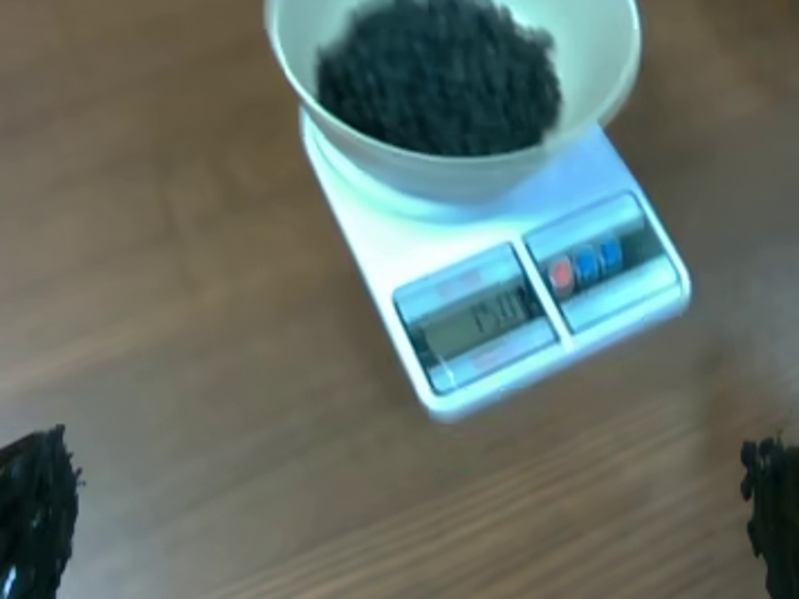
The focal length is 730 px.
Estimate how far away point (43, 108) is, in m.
0.41
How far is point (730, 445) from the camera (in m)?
0.35
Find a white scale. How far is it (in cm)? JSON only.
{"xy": [515, 281], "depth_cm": 36.1}
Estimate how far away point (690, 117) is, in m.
0.43
